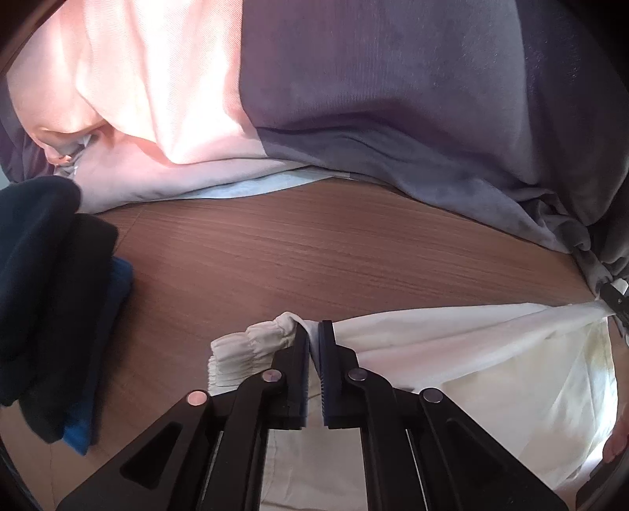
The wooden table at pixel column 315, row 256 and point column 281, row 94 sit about 161 mm from each other.
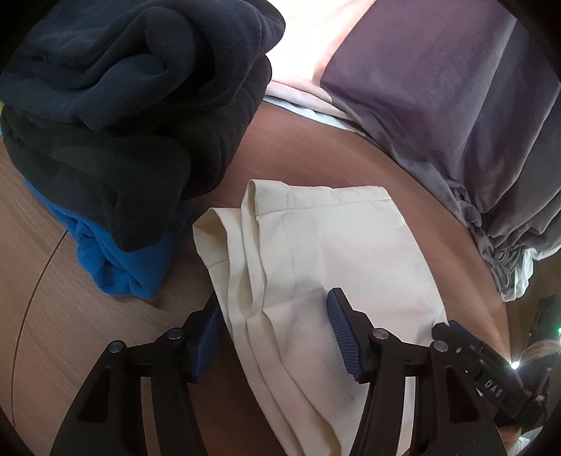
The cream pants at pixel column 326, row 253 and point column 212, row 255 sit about 73 mm from each other.
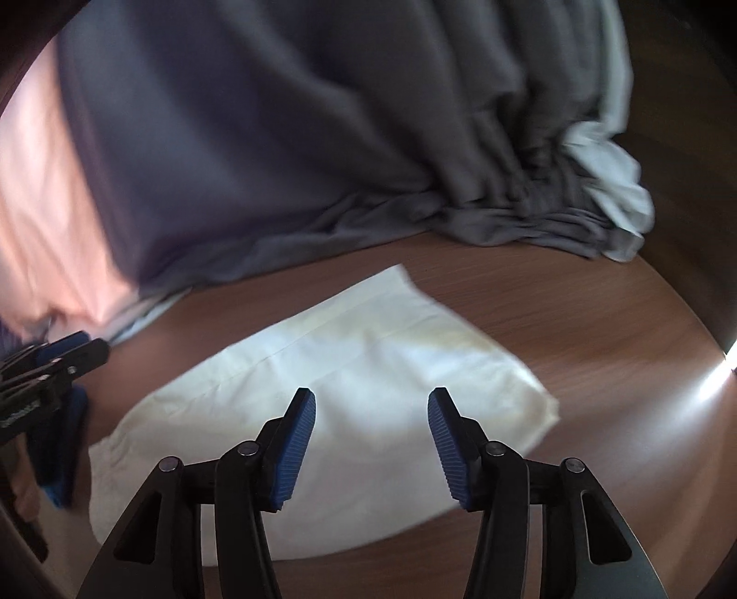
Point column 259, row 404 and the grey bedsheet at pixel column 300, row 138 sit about 295 mm from each other.
